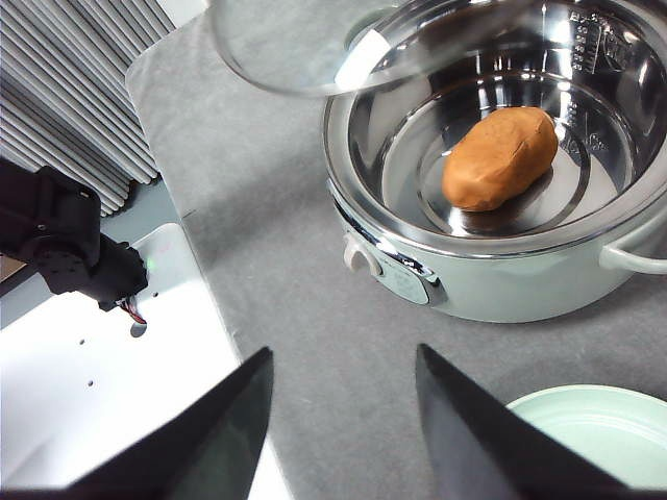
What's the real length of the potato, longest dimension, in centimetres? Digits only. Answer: 9.0
